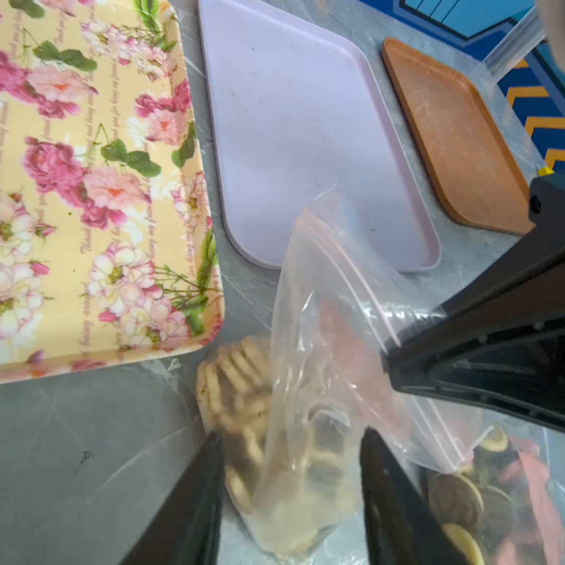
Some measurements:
**Question:** Which way is the flowered tray @ [16, 255] from the gripper, left or right?
A: left
B: right
**Answer:** A: left

**Question:** Current distance from fingertips to the lilac tray @ [303, 126]?
A: 29.3 cm
B: 59.8 cm
**Answer:** A: 29.3 cm

**Question:** How far is the flowered tray @ [16, 255] in front of your fingers, counting only the direction they point?
A: 6.0 cm
B: 9.3 cm
**Answer:** B: 9.3 cm

